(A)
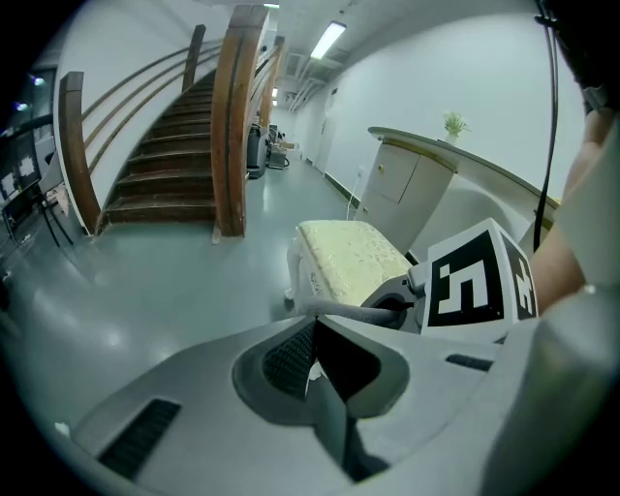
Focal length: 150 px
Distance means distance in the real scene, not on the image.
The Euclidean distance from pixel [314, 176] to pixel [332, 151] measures 58 cm.
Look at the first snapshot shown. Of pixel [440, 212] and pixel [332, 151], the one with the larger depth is pixel [332, 151].
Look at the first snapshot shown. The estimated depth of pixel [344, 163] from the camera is 201 cm.
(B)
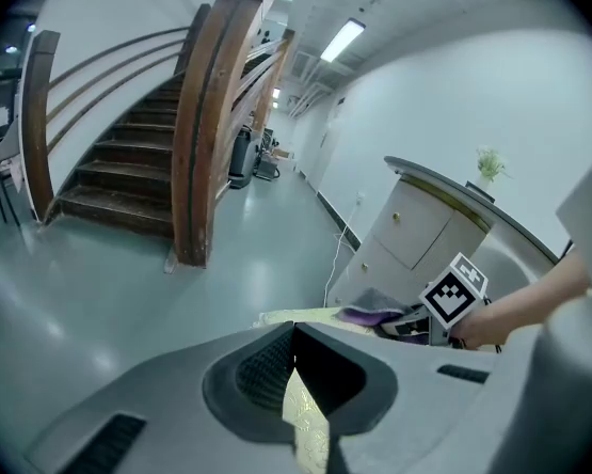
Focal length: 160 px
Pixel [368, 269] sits 59 cm from the camera.
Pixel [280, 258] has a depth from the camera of 106 cm.
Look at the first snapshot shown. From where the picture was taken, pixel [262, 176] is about 200 cm away.
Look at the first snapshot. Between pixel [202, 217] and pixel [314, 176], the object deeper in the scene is pixel [314, 176].
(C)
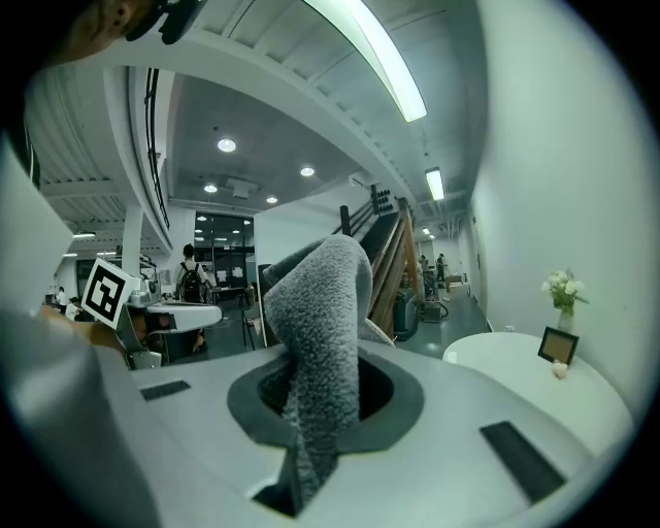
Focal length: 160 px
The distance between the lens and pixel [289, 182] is 575 cm.
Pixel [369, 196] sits 497 cm from the camera.
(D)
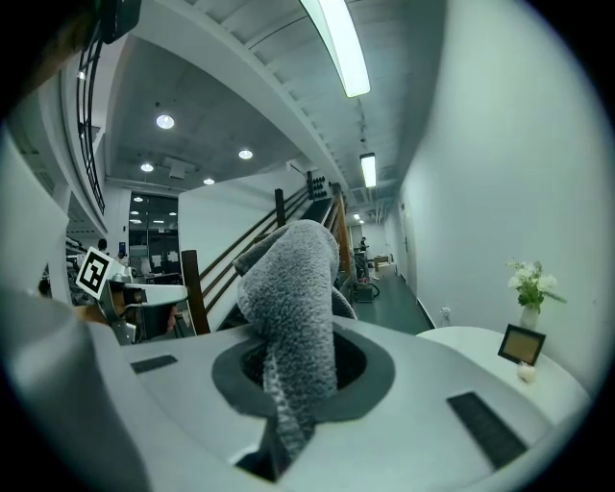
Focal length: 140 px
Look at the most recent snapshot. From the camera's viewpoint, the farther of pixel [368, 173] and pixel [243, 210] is pixel [243, 210].
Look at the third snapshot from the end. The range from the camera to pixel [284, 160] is 487 cm.
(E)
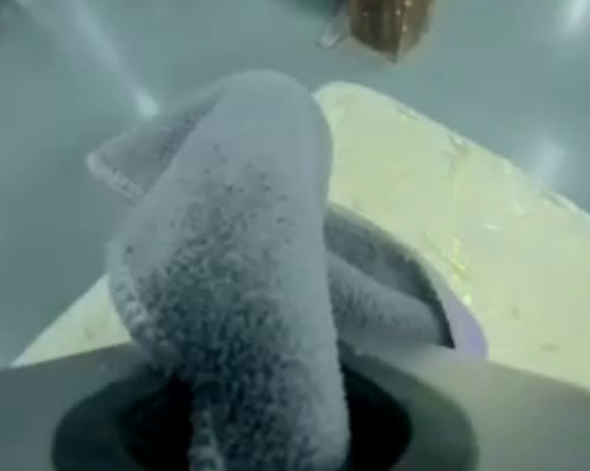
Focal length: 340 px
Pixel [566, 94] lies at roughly 64 cm from the camera.
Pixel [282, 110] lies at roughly 10 cm from the camera.
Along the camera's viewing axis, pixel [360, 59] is 74 cm out.
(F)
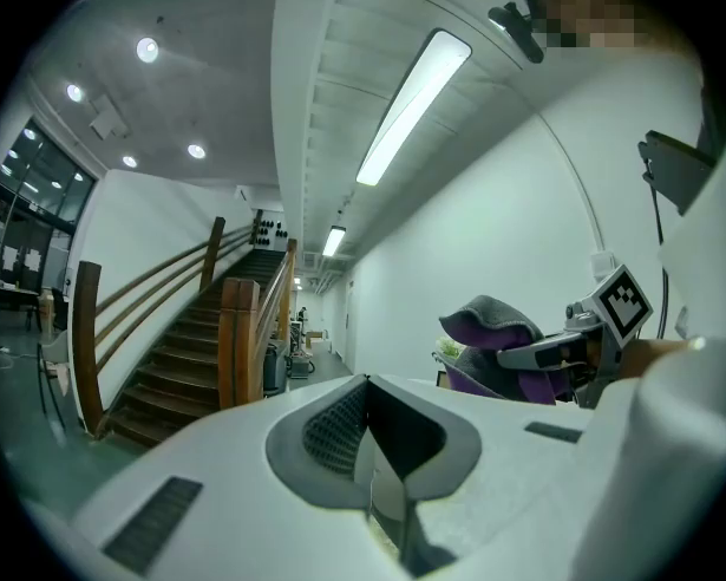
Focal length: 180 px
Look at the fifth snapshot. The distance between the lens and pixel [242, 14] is 87 cm.
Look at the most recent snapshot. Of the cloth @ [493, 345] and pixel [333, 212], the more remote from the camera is pixel [333, 212].
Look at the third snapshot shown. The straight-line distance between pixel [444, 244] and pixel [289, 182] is 633 cm.
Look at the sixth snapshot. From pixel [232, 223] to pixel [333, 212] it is 238 cm.
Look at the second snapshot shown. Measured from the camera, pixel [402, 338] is 22 cm away.
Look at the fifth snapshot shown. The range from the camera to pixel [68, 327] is 13 cm.
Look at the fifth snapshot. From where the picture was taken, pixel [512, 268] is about 12 cm away.
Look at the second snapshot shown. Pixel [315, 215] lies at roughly 197 cm from the camera.
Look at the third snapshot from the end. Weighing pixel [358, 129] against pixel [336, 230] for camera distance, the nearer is pixel [358, 129].
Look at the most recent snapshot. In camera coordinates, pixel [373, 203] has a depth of 219 cm.
